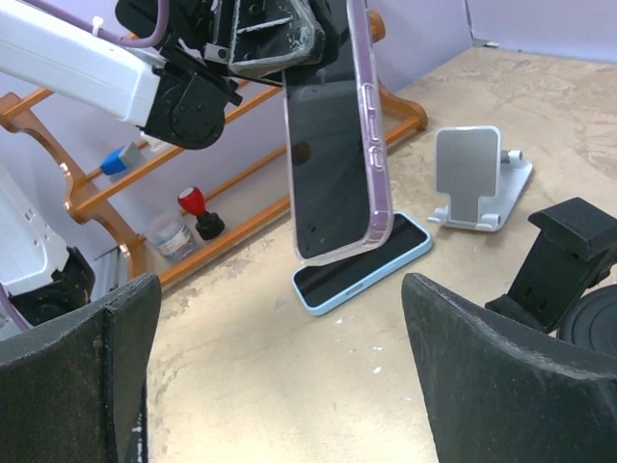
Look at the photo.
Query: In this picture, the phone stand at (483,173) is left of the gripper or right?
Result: right
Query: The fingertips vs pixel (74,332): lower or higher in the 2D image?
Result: higher
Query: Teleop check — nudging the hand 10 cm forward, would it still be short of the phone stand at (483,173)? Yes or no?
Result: yes
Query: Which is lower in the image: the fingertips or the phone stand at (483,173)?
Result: the fingertips
